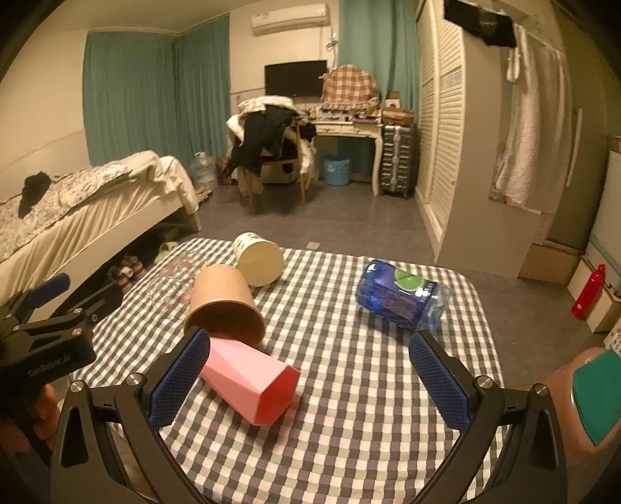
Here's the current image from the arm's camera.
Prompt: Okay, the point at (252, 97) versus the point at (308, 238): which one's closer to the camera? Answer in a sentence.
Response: In the comparison between the point at (252, 97) and the point at (308, 238), the closer to the camera is the point at (308, 238).

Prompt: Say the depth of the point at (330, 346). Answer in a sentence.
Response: Relative to the camera, the point at (330, 346) sits at a depth of 0.9 feet.

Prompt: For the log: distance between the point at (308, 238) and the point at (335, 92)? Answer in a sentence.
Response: In the real scene, the point at (308, 238) and the point at (335, 92) are separated by 5.5 feet, point to point.

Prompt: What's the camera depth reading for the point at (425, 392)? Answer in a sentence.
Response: The camera sees the point at (425, 392) at a depth of 0.7 feet.

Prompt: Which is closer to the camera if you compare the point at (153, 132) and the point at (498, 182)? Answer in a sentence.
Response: Of the point at (153, 132) and the point at (498, 182), the lower depth value goes to the point at (498, 182).

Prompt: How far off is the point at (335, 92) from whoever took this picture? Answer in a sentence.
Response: The point at (335, 92) lies at roughly 6.6 feet from the camera.

